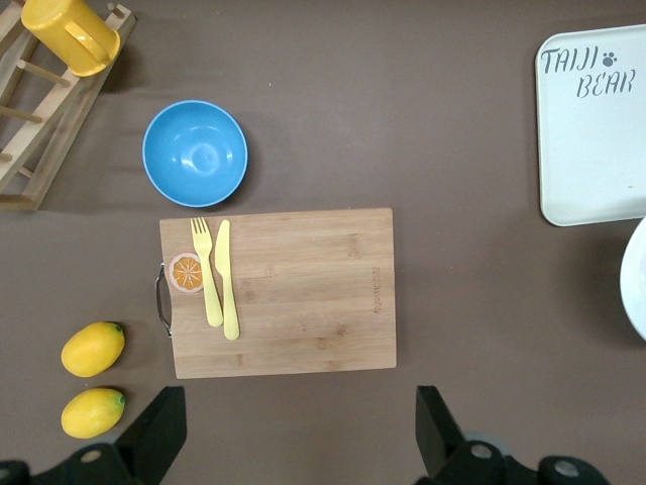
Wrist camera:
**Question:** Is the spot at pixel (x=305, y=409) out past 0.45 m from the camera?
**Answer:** Yes.

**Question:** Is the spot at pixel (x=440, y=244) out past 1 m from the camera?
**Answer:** No.

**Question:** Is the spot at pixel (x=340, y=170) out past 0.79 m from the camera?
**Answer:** No.

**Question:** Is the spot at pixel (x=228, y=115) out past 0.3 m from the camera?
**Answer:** Yes.

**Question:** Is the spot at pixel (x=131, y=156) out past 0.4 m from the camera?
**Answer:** Yes.

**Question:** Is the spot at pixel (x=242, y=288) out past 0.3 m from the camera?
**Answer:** Yes.

